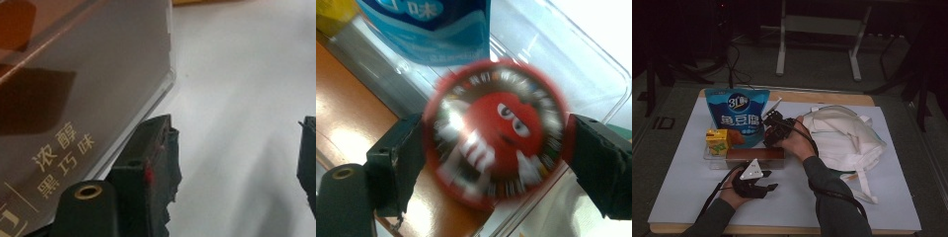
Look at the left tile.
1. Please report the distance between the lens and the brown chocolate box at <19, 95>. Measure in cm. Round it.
8
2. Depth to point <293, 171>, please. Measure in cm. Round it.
12
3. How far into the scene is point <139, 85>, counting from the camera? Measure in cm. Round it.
13
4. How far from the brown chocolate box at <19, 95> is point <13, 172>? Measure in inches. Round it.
1
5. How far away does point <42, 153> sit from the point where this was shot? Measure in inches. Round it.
4
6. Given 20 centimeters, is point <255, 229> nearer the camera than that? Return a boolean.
true
